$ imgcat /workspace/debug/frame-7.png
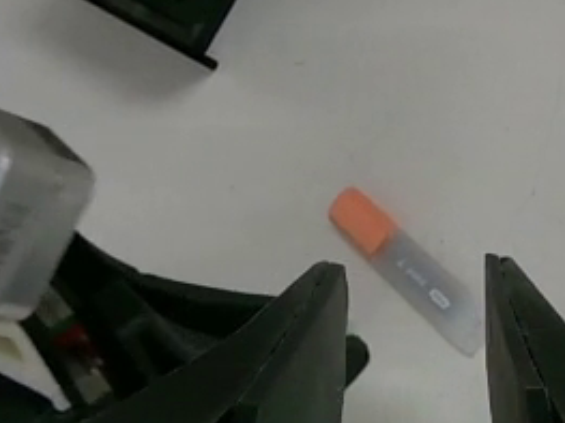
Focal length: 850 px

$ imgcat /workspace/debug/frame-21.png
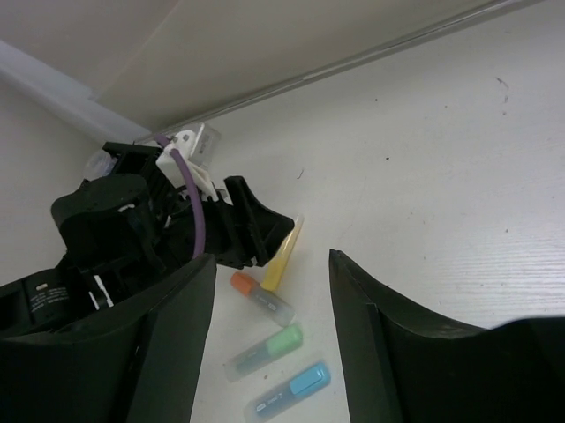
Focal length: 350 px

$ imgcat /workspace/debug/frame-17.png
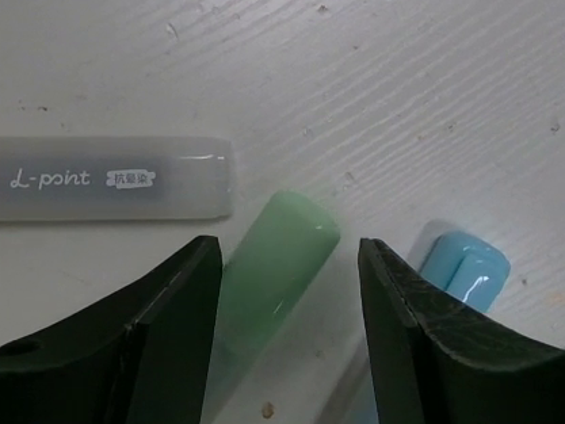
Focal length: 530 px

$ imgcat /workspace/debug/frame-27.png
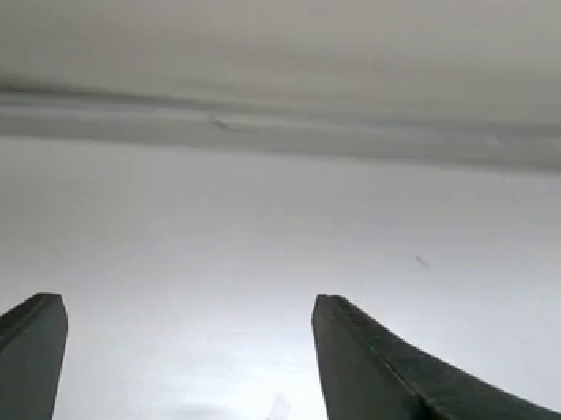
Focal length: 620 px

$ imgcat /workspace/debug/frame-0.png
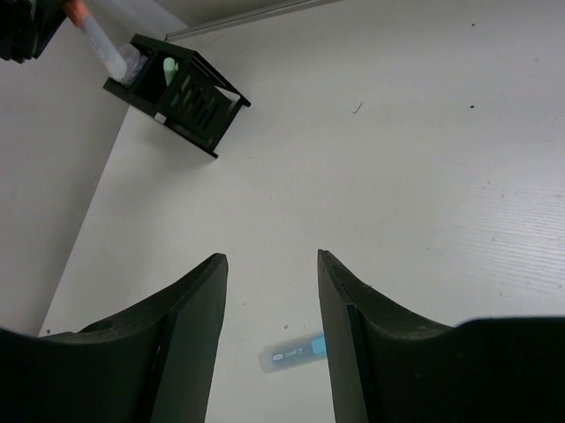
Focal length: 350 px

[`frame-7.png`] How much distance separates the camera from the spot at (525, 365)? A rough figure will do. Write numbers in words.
nine centimetres

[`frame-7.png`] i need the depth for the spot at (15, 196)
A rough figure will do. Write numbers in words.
twenty-one centimetres

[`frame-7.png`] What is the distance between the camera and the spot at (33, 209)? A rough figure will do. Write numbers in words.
twenty-one centimetres

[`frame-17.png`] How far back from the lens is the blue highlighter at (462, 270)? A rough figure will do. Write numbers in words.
fifteen centimetres

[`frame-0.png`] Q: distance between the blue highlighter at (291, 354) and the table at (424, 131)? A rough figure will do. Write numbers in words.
thirty centimetres

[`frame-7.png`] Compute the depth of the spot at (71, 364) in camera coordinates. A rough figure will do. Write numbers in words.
twenty-five centimetres

